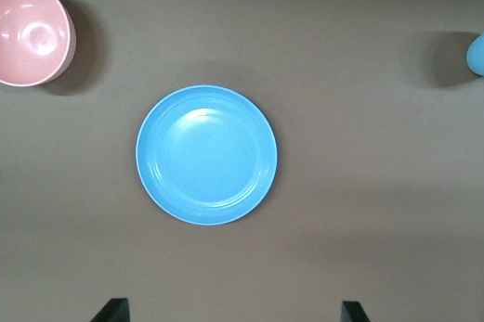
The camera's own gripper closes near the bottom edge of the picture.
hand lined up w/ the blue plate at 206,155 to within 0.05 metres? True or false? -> False.
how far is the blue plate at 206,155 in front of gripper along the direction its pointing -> 0.368 metres.
